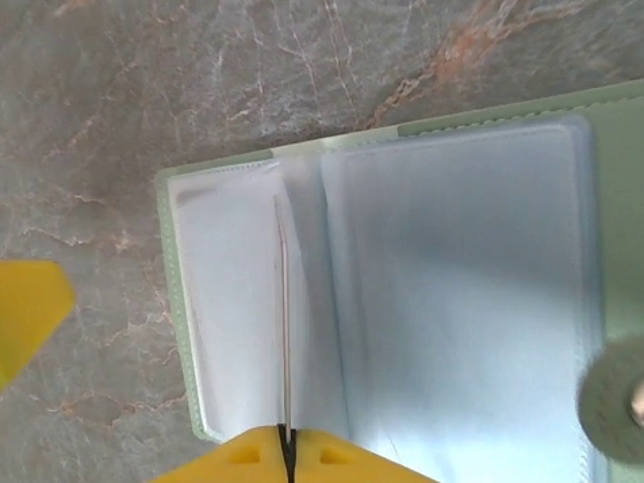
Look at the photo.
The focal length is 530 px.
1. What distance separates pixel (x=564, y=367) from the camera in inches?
4.6 inches
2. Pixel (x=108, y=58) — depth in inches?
8.1 inches
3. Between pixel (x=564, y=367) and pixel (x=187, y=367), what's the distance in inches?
5.6 inches
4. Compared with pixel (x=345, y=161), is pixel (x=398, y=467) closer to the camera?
Yep
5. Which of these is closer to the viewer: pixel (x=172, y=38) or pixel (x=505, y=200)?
Pixel (x=505, y=200)
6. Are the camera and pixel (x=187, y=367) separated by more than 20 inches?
Nope
